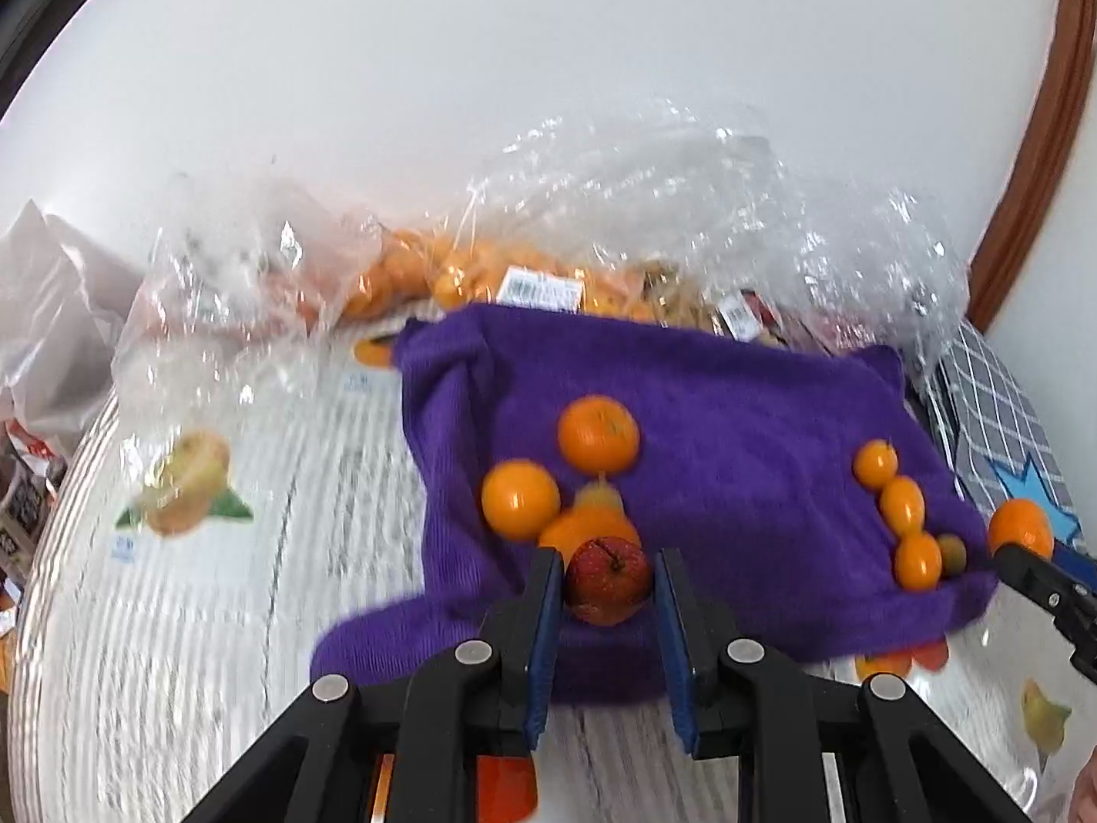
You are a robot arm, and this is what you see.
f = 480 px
Q: If you stood beside the camera facing the same way as the lens, which side is the purple towel seen at (739, 478) on, right or left?
A: right
Q: Assuming grippers parked at each side edge of the image and the closer one picks things up, will the left gripper pick up the smaller orange fruit seen at (877, 458)?
A: no
Q: Someone named the side of the smaller orange fruit seen at (877, 458) that the small red apple-like fruit seen at (607, 582) is on and got it right. Which side did they name, left or right?
A: left
Q: Scrolling through this picture from its lower end, which of the smaller orange fruit seen at (877, 458) or the small red apple-like fruit seen at (607, 582) do you come across first?
A: the small red apple-like fruit
Q: Should the photographer's focus distance for the smaller orange fruit seen at (877, 458) be set farther or nearer compared with that for the round orange seen at (521, 499)?
A: farther
Q: In a depth map from this camera where larger values mean farther, would the smaller orange fruit seen at (877, 458) have a smaller value than the small red apple-like fruit seen at (607, 582)?
A: no
